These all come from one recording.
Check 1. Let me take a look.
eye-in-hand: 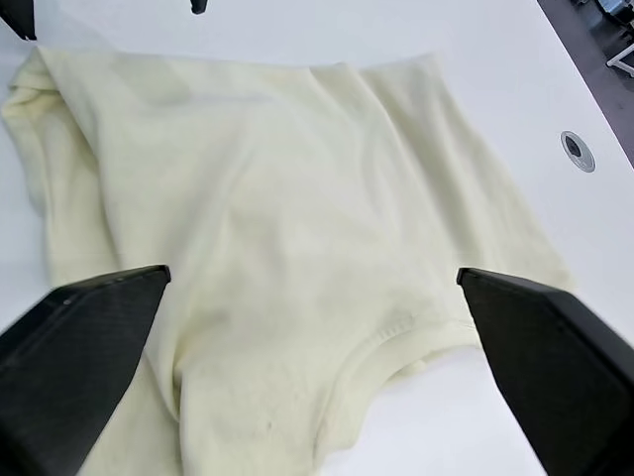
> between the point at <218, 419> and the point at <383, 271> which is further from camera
The point at <383, 271>
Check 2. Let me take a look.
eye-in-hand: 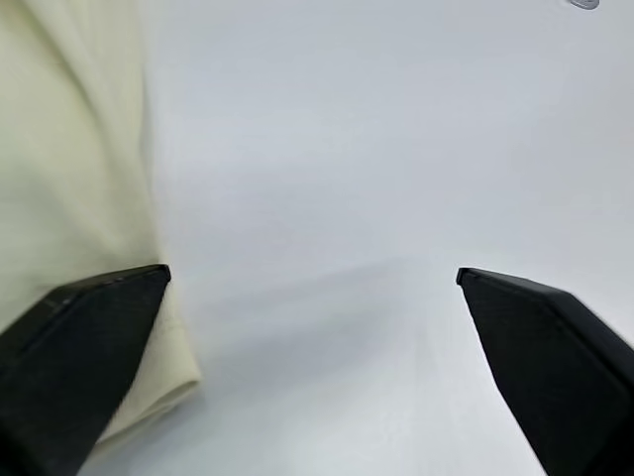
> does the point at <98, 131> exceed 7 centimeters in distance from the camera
Yes
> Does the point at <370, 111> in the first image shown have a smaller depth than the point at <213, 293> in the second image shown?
No
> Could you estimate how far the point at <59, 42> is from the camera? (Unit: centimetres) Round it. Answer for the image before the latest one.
16 centimeters
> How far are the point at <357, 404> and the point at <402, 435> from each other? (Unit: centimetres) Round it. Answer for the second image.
2 centimeters
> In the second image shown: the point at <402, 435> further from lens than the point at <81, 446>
Yes
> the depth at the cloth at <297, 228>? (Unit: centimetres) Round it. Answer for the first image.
17 centimeters
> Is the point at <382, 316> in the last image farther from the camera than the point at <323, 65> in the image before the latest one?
No
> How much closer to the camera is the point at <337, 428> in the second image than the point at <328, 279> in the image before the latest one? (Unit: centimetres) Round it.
7 centimeters
